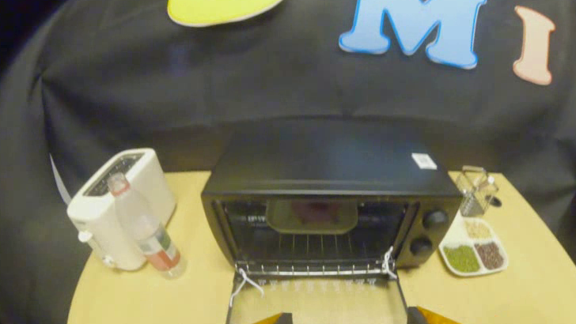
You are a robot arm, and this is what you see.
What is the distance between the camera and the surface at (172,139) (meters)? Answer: That's 0.640 meters.
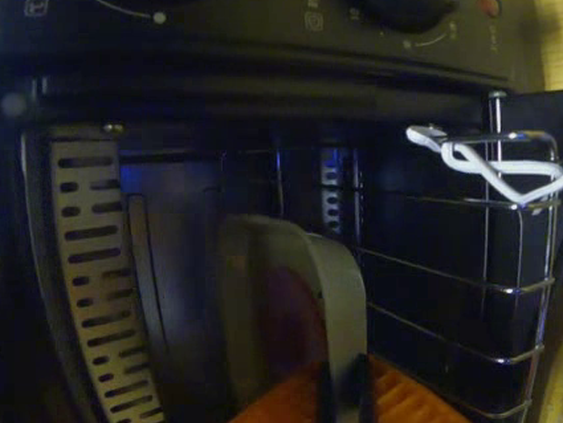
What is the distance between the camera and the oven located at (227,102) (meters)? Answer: That's 0.090 meters.
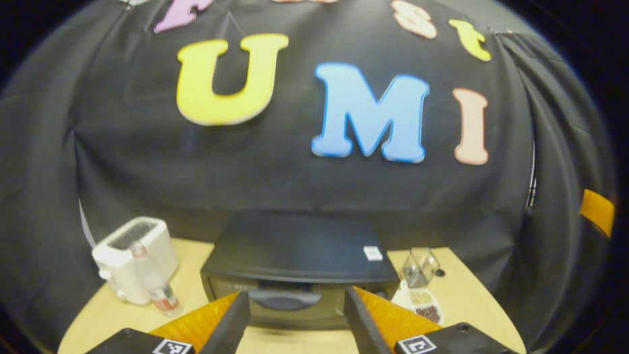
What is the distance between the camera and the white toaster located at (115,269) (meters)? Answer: That's 0.286 meters.
